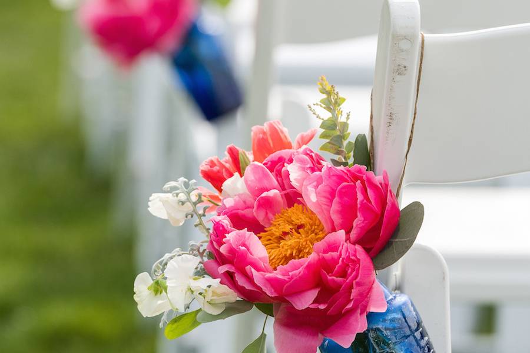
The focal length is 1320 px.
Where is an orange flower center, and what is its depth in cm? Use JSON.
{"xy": [292, 235], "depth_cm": 98.0}
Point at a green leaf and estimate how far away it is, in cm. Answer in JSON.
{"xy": [401, 236], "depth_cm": 97.5}
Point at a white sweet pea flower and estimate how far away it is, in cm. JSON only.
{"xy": [180, 280], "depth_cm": 97.3}
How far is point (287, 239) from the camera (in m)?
0.977
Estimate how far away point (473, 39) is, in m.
0.992
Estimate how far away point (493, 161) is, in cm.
103.5
